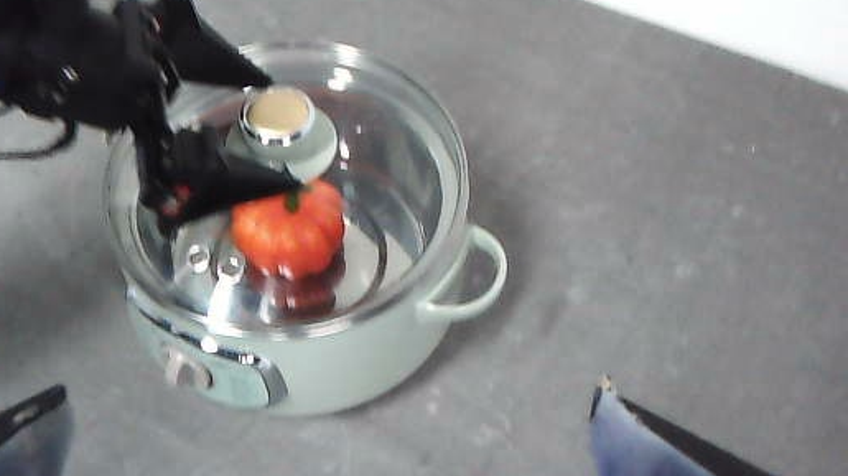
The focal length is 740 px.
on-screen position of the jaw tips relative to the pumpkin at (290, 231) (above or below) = below
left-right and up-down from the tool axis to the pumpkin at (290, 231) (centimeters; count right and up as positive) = (-2.9, -9.1)
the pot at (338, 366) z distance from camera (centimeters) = 46.0
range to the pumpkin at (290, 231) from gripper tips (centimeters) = 37.8
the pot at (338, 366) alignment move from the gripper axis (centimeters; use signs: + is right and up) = (0.3, -15.4)
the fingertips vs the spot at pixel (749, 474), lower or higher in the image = higher
